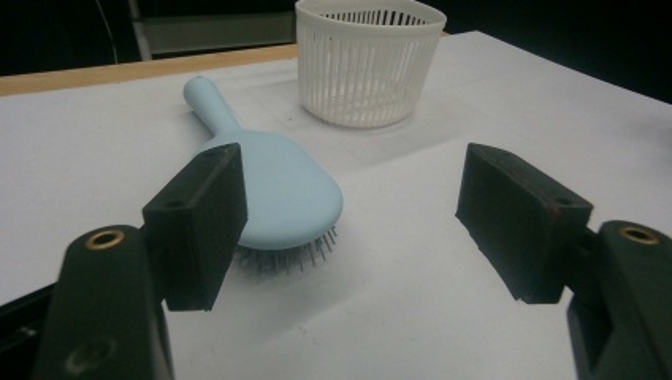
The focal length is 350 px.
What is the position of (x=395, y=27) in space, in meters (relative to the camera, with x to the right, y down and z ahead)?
(0.046, -0.127, 0.267)

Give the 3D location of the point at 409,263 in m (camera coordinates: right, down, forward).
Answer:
(0.046, 0.046, 0.214)

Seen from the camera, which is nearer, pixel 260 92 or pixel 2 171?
pixel 2 171

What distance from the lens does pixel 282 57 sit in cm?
46.1

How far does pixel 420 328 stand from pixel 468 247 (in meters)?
0.074

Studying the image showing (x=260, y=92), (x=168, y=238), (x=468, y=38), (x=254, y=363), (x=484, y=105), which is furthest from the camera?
(x=468, y=38)

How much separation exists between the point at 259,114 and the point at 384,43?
0.133 meters

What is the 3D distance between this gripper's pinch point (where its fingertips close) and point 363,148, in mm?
203

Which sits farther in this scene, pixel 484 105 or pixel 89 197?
pixel 484 105

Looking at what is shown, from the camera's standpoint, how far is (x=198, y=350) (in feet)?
0.524

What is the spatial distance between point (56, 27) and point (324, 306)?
1.628m

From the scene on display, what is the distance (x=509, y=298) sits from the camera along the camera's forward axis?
0.203 meters

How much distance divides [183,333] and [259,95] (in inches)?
10.12

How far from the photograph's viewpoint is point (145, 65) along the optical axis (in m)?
0.436

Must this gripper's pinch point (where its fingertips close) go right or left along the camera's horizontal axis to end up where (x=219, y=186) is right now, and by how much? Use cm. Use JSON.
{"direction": "left", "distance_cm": 3.5}

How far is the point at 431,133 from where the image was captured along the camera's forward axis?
0.342m

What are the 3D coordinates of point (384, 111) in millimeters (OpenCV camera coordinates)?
(45, -73, 320)

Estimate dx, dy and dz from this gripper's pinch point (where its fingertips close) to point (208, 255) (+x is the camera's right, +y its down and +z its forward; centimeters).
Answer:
(-3.5, 2.0, -2.7)

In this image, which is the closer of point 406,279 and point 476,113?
point 406,279

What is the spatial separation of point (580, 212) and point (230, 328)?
0.156m

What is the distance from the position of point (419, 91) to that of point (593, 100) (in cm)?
29.5

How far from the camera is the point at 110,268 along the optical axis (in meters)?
0.062

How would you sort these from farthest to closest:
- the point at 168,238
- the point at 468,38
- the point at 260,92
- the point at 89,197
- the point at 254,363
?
the point at 468,38 > the point at 260,92 > the point at 89,197 > the point at 254,363 > the point at 168,238

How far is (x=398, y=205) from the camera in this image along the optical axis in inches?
10.01

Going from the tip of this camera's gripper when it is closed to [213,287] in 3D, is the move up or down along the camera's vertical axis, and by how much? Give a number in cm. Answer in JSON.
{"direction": "down", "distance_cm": 2.8}

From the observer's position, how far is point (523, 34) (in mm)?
708

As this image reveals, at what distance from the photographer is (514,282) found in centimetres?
8.6
